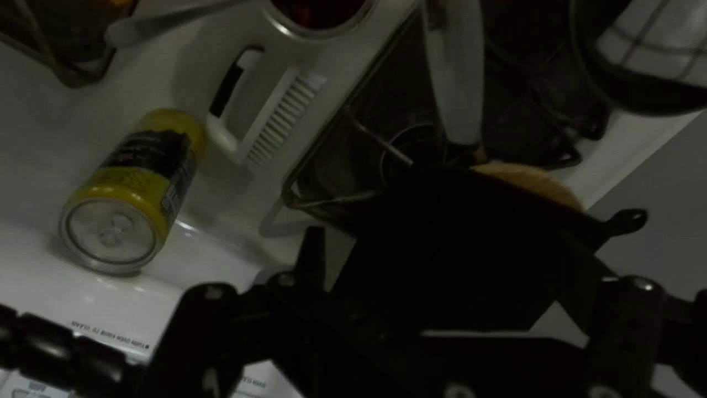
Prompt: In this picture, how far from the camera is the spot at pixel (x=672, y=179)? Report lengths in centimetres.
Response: about 41.5 cm

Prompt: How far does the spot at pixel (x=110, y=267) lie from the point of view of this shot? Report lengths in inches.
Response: about 10.1 in

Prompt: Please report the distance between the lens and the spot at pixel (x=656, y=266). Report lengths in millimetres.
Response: about 398 mm

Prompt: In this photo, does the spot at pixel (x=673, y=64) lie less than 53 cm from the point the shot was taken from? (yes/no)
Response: yes

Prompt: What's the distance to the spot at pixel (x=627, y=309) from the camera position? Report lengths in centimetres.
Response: about 9.8 cm

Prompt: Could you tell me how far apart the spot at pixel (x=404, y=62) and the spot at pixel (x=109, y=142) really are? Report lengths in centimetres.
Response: about 26.8 cm

